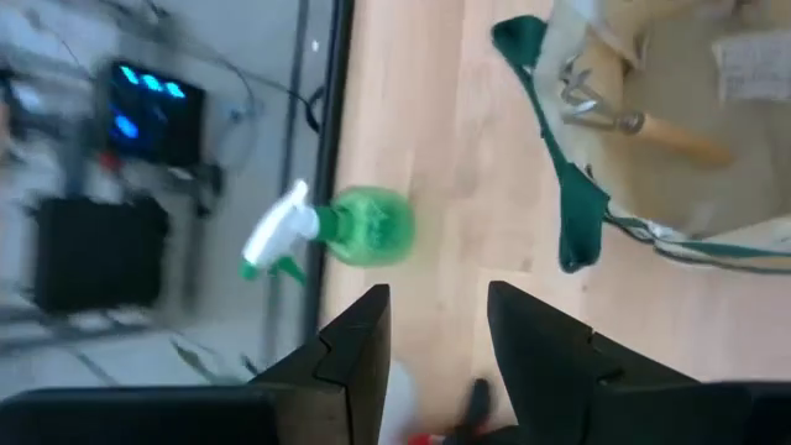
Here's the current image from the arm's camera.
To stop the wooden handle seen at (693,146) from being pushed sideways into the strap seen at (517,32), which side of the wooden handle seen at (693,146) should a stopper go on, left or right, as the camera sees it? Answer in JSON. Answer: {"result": "left"}
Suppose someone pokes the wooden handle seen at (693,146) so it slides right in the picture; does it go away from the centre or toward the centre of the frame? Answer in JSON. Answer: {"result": "away from the centre"}
